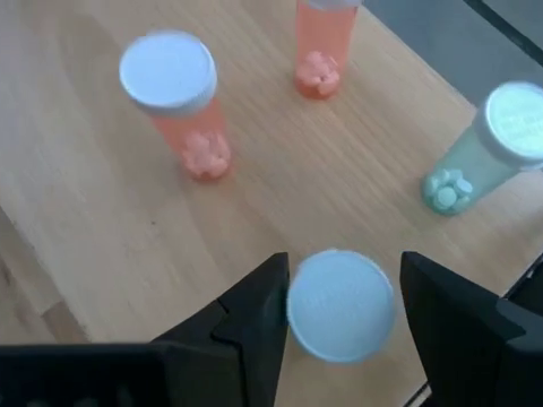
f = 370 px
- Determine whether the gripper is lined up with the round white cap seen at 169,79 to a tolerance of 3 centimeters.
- No
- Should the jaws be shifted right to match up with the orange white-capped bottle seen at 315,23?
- No
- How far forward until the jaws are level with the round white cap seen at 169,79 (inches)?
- 0.5 inches along the approach axis.
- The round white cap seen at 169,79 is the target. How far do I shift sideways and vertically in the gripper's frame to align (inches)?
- To center the round white cap seen at 169,79 on the tool axis, the gripper moves 2.1 inches to the left and 2.1 inches up.
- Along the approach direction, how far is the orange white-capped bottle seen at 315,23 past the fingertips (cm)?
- 5.5 centimeters ahead.
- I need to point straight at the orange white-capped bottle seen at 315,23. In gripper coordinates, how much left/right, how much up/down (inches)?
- Shift 0.4 inches to the left and 2.8 inches up.
